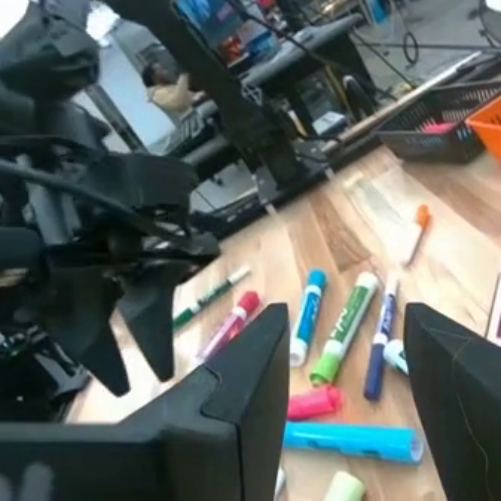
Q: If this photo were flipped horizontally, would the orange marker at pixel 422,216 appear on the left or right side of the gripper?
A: Left
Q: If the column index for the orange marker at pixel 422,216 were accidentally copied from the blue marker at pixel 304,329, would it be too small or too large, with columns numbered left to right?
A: Too small
